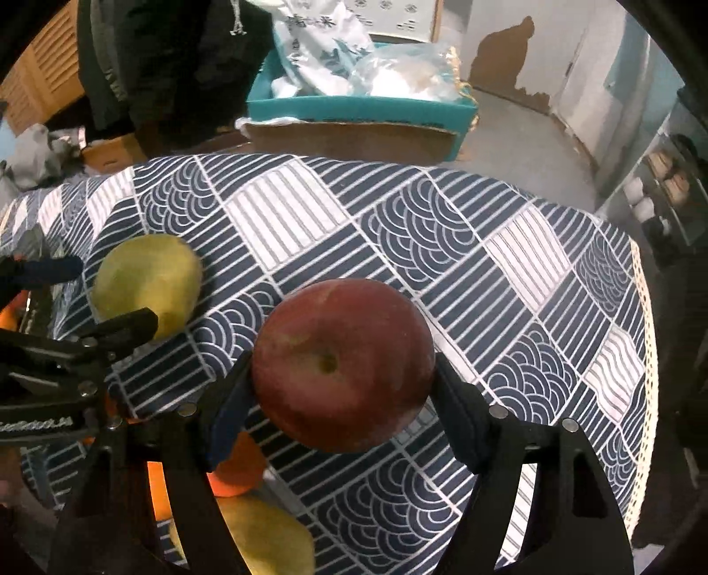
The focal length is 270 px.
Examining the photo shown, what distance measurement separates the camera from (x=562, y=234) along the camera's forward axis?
0.191 metres

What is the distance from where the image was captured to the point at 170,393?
15.2 centimetres

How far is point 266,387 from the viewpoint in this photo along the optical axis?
0.292 feet

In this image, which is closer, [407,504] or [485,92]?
[407,504]

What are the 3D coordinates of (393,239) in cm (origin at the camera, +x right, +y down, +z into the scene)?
(3.8, -3.4, 19.7)

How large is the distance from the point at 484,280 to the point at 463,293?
22mm

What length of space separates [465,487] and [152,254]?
0.250 metres

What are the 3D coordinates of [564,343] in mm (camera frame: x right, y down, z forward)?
(185, 48, 168)

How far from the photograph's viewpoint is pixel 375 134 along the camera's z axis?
0.374 metres

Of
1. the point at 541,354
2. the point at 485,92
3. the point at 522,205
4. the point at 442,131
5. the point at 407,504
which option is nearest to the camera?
the point at 407,504

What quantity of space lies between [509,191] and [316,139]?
297mm

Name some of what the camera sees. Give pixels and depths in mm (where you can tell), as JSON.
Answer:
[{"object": "red apple", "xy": [343, 365], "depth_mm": 84}, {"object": "yellow-green fruit", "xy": [266, 540]}, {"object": "patterned tablecloth", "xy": [442, 247], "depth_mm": 195}]

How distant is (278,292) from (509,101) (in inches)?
67.01

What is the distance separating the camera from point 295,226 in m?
0.200

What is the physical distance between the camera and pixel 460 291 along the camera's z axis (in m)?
0.187

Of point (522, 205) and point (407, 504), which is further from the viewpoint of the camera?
point (522, 205)

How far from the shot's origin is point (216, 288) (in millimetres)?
184

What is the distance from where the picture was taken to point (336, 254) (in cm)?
19.6
